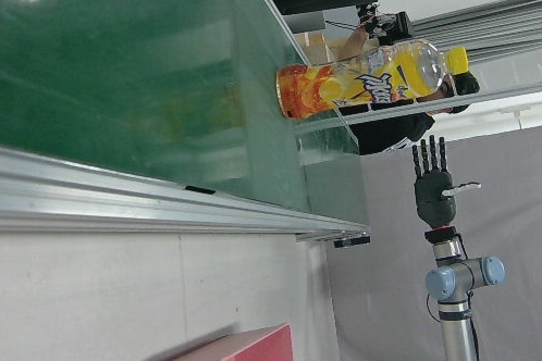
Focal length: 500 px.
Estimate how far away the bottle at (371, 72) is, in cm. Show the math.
Physical span ≈ 6.0 cm
Edge pixels: (368, 52), (377, 102)
Span in the image = √((377 − 368)² + (102 − 52)²) = 51 px
Distance from the camera = focal length × physical span ÷ span in the image = 500 × 6.0 ÷ 51 = 58.8 cm
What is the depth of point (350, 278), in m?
1.79
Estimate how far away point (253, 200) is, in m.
0.42
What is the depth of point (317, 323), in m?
1.49
